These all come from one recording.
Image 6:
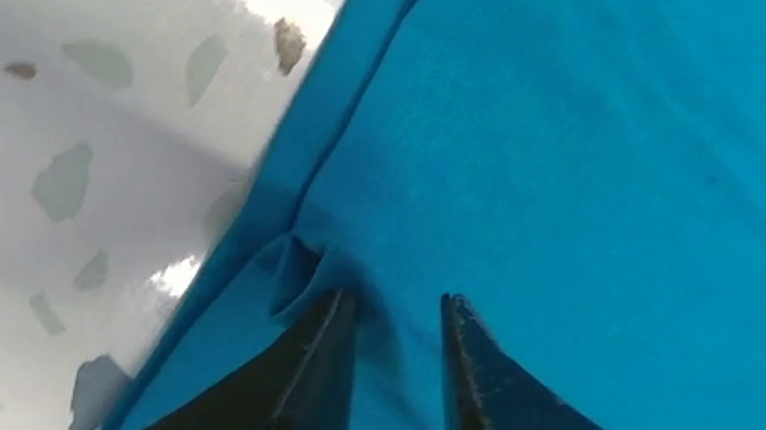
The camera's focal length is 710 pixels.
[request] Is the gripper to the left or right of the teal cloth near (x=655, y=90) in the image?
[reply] left
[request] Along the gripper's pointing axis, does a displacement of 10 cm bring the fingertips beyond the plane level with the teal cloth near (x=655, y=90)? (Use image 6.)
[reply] Yep
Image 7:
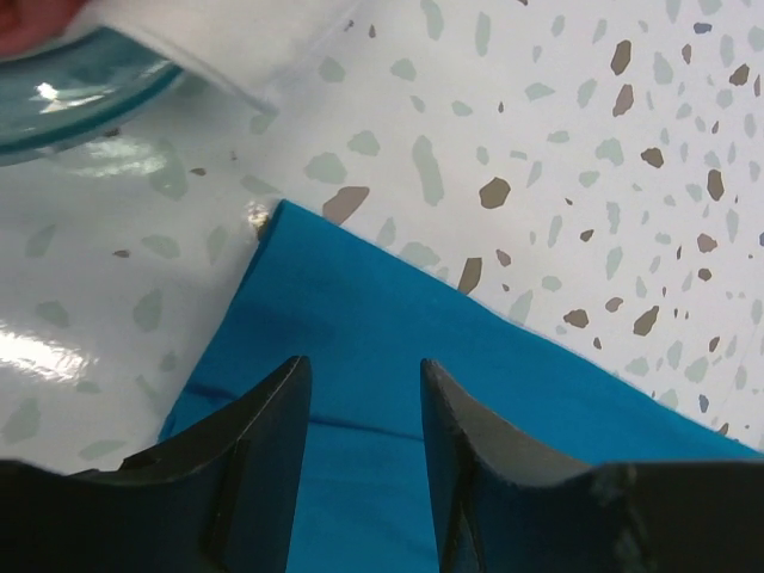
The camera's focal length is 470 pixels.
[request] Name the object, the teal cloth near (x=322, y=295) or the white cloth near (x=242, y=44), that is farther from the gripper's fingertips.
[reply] white cloth
